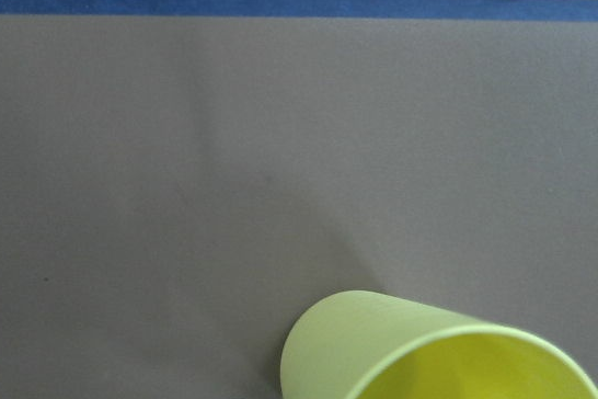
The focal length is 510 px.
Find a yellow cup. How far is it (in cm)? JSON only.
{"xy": [368, 354], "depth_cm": 12.1}
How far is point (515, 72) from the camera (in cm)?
20.0
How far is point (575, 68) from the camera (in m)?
0.203
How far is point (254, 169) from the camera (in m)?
0.186
